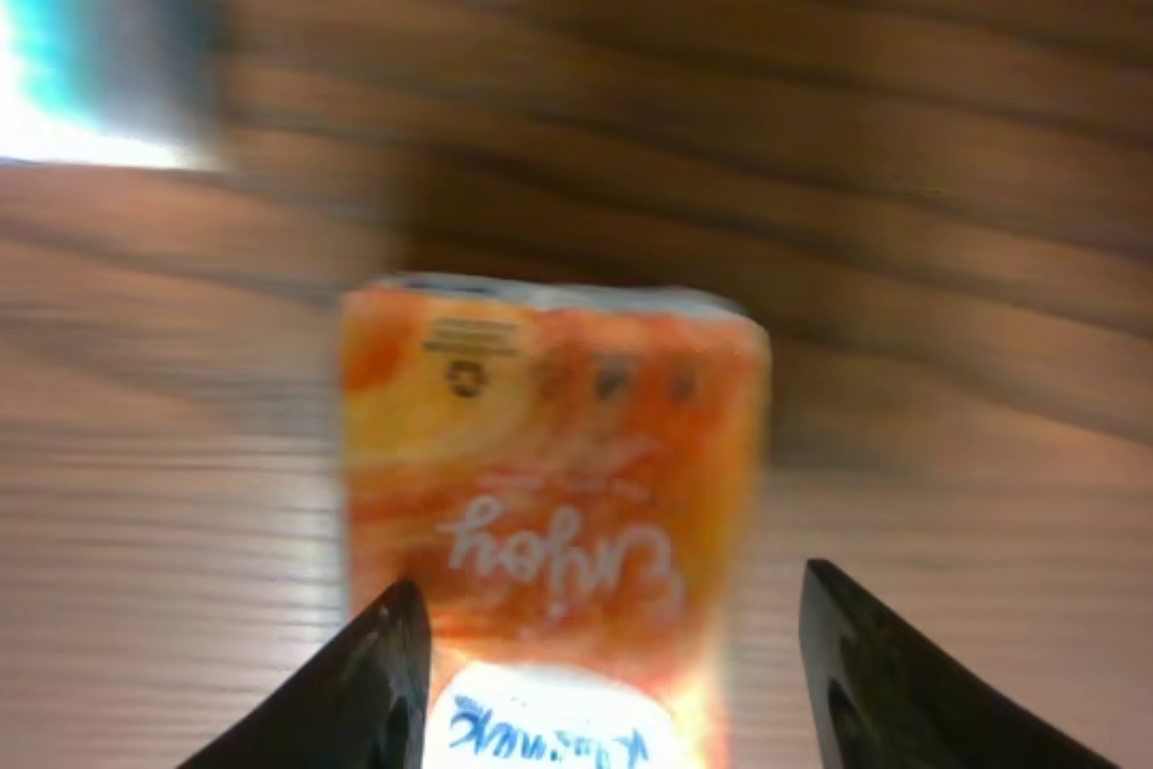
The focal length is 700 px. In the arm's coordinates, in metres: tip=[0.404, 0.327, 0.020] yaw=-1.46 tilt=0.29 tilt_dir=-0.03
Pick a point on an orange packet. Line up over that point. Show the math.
Orange packet: at (549, 513)
Where the gripper would land: (593, 621)
Error right in the image: about -0.005 m
Error up in the image: about 0.016 m
Image right, in the arm's axes = (cos(yaw), sin(yaw)) = (cos(-1.46), sin(-1.46)) = (0.111, -0.994)
Image up, in the arm's axes = (-sin(yaw), cos(yaw)) = (0.994, 0.111)
Move = error right * image right + error up * image up = -0.005 * (0.111, -0.994) + 0.016 * (0.994, 0.111) = (0.015, 0.007) m
Goal = tip + move = (0.404, 0.327) + (0.015, 0.007) = (0.419, 0.334) m
Length of the move = sqrt(0.015^2 + 0.007^2) = 0.017 m
Lined up before moving (within 0.02 m)? 0.017 < 0.02, so yes
